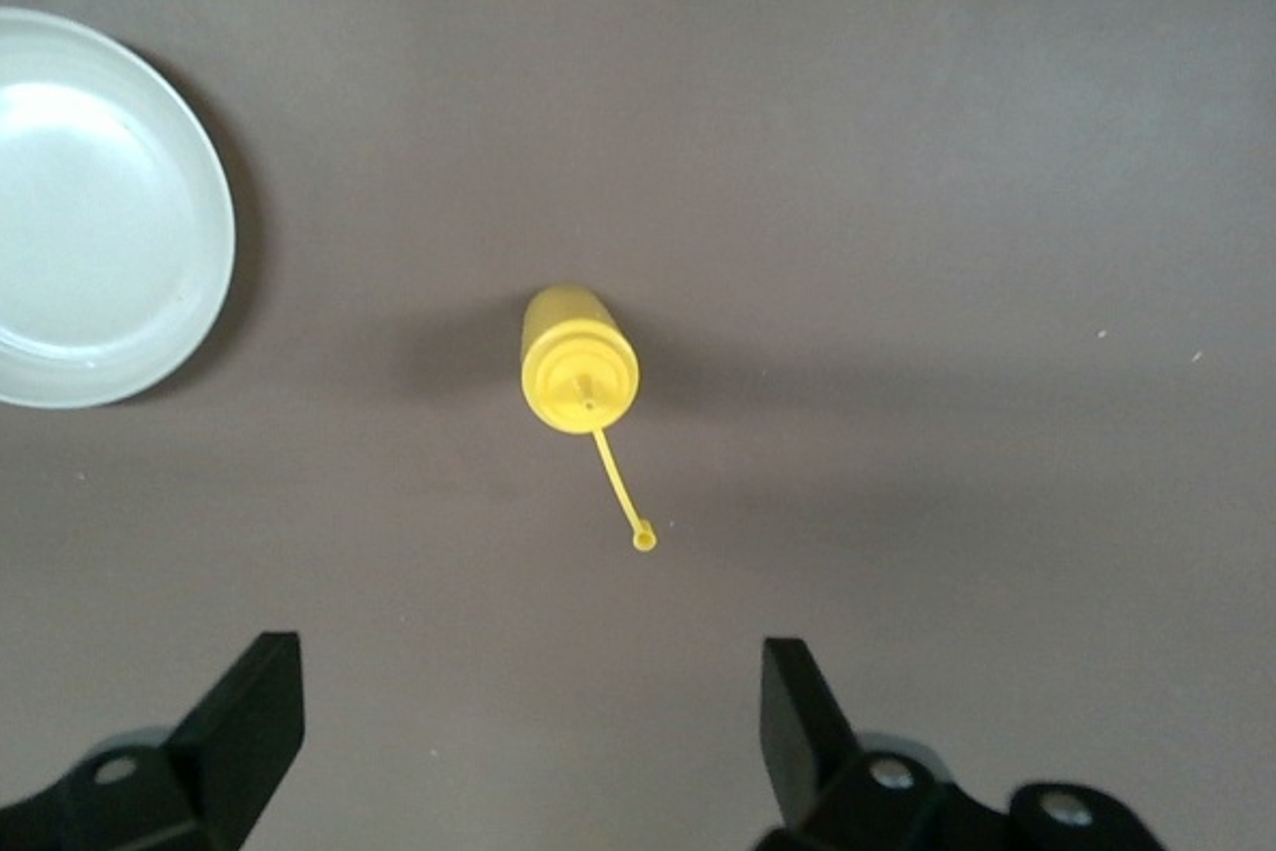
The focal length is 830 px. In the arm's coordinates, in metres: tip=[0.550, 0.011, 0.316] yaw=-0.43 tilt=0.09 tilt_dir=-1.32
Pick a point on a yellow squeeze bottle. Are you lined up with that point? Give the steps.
Yellow squeeze bottle: at (581, 374)
Where the gripper would land: (535, 358)
Gap right in the picture ≈ 0.019 m
Gap up in the picture ≈ 0.022 m
Picture right, in the arm's axes = (cos(yaw), sin(yaw)) = (cos(-0.43), sin(-0.43)) = (0.909, -0.417)
Picture up, in the arm's axes = (-sin(yaw), cos(yaw)) = (0.417, 0.909)
Move = gap right · picture right + gap up · picture up = 0.019 · (0.909, -0.417) + 0.022 · (0.417, 0.909) = (0.026, 0.012) m
Target = tip + move = (0.550, 0.011) + (0.026, 0.012) = (0.576, 0.023) m
Length of the move = √(0.026² + 0.012²) = 0.029 m
Lined up (within 0.02 m)? 0.029 ≥ 0.02, so no
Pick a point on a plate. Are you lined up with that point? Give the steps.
Plate: at (69, 226)
Where the gripper would land: (535, 358)
Gap right in the picture ≈ -0.247 m
Gap up in the picture ≈ 0.080 m
Picture right, in the arm's axes = (cos(yaw), sin(yaw)) = (cos(-0.43), sin(-0.43)) = (0.909, -0.417)
Picture up, in the arm's axes = (-sin(yaw), cos(yaw)) = (0.417, 0.909)
Move = gap right · picture right + gap up · picture up = -0.247 · (0.909, -0.417) + 0.080 · (0.417, 0.909) = (-0.191, 0.176) m
Target = tip + move = (0.550, 0.011) + (-0.191, 0.176) = (0.359, 0.187) m
Length of the move = √((-0.191)² + 0.176²) = 0.260 m
Lined up (within 0.02 m)? 0.260 ≥ 0.02, so no
